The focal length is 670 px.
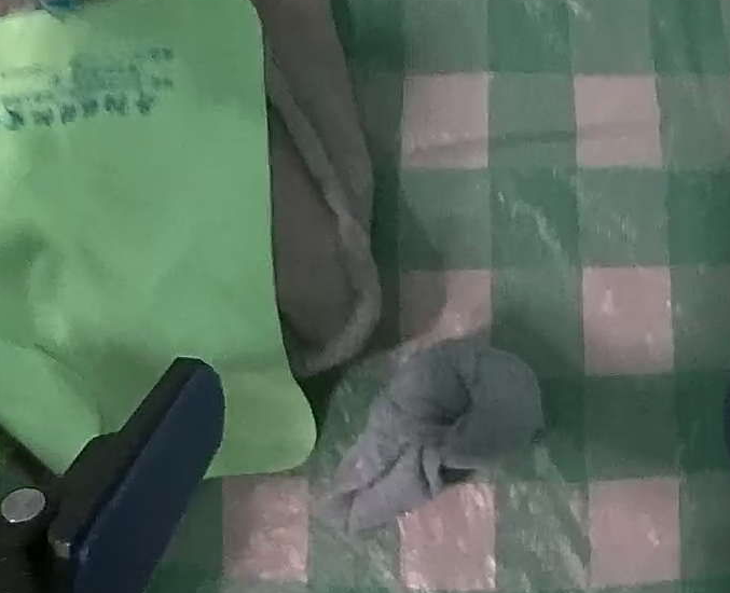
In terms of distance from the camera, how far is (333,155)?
20.9 centimetres

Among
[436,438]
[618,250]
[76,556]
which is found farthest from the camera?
[618,250]

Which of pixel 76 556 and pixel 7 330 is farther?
pixel 7 330

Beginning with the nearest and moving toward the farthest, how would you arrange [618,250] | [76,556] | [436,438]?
[76,556] < [436,438] < [618,250]

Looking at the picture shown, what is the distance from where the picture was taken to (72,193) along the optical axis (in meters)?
0.202

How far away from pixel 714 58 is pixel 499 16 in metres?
0.081

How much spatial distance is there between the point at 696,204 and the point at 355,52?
13.3cm

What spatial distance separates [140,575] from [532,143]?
7.23 inches

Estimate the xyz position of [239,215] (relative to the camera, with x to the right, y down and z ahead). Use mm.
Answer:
(-39, -24, 202)

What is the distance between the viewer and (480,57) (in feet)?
0.727

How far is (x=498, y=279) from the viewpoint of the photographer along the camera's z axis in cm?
21.6

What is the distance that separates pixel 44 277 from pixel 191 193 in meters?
0.057

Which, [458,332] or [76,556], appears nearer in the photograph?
[76,556]

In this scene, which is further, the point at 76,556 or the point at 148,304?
the point at 148,304

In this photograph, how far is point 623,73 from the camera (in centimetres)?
21.2

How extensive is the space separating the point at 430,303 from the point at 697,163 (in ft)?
0.341

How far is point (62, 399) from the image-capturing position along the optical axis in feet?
0.669

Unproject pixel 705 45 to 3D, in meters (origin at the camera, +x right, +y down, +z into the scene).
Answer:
(0.122, -0.089, 0.205)

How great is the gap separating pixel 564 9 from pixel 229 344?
0.535 feet

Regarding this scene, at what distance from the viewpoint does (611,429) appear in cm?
20.3

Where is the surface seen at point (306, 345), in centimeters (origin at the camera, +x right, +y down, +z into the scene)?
(-1.7, 1.5, 19.6)

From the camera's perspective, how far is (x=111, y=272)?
20.1cm

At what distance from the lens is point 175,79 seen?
205 mm
